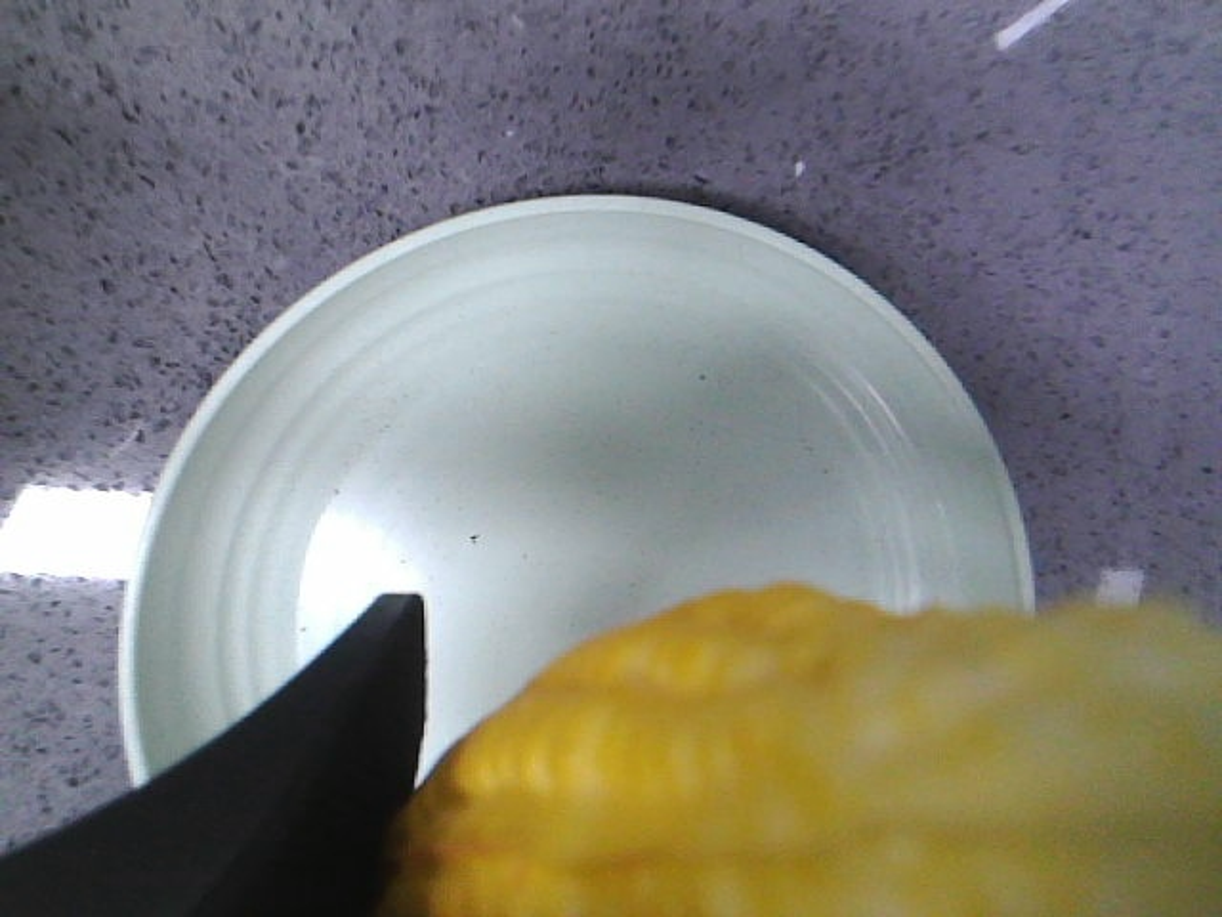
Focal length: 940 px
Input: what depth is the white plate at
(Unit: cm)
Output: 22.3
